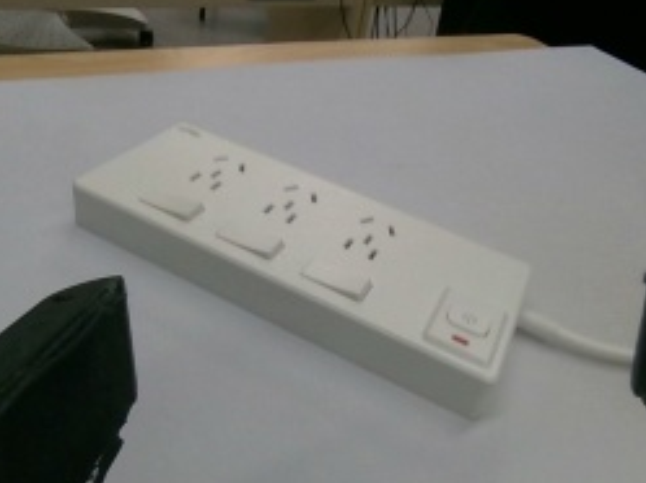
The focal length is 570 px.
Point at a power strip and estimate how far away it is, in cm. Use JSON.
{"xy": [403, 297], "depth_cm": 24.4}
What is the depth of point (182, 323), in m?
0.246
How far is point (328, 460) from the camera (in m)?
0.205
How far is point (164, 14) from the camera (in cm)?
220.3
